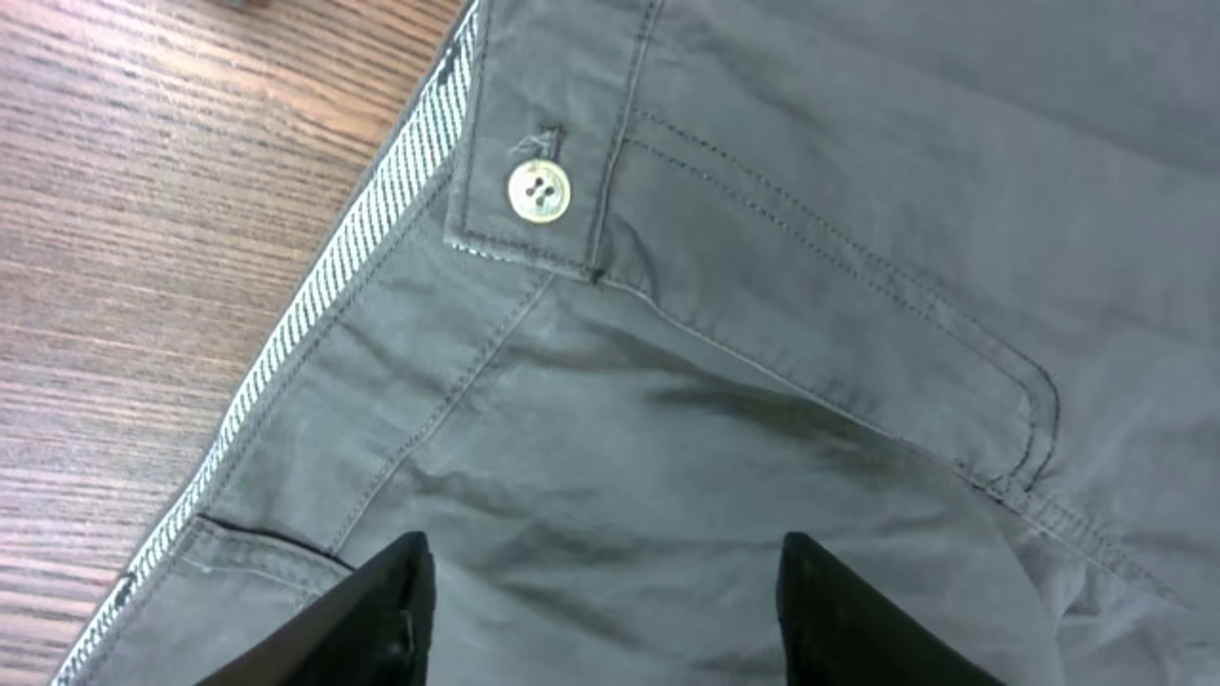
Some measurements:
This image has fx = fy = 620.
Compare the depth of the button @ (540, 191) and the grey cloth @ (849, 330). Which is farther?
the grey cloth
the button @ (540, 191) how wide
1.5 cm
